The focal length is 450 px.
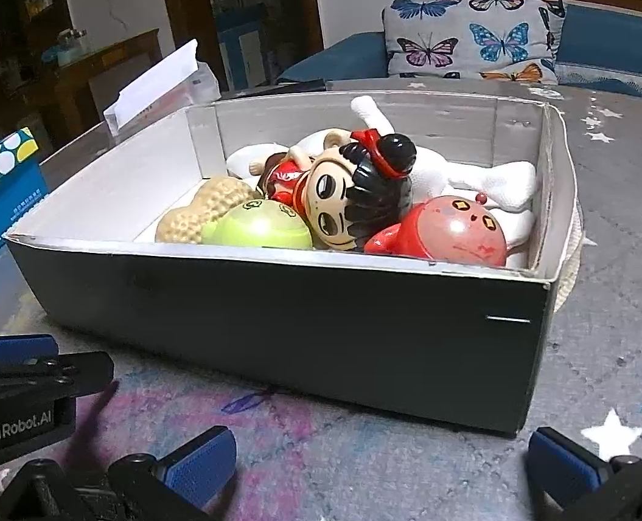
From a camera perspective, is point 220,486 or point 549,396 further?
point 549,396

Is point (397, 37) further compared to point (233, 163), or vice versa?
point (397, 37)

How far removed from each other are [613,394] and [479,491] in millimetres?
73

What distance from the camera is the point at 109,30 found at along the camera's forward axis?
231.8 centimetres

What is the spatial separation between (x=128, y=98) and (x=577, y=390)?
1.809ft

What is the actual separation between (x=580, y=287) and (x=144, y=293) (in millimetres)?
209

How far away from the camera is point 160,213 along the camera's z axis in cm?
35.1

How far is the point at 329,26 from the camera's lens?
1.971m

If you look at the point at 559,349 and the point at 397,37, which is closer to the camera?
the point at 559,349

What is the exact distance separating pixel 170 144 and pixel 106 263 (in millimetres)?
200

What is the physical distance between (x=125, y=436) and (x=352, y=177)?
160 millimetres

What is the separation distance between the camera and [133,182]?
321mm

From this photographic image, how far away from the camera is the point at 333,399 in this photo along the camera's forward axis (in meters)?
0.182

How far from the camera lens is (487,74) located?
1.388 m

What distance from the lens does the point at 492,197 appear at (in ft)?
0.798

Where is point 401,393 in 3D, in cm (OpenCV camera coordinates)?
(2.9, 4.8, 15.7)

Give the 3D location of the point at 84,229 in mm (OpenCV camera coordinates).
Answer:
(-163, -26, 283)

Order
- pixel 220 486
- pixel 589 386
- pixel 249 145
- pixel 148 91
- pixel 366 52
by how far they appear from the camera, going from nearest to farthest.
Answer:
pixel 220 486, pixel 589 386, pixel 249 145, pixel 148 91, pixel 366 52

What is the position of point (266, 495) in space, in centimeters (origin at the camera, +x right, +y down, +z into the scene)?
(-2.2, 8.6, 15.1)

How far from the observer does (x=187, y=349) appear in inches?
7.79

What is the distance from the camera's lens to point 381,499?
142 mm

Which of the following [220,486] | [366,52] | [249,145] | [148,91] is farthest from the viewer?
[366,52]

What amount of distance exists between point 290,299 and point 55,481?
3.63 inches
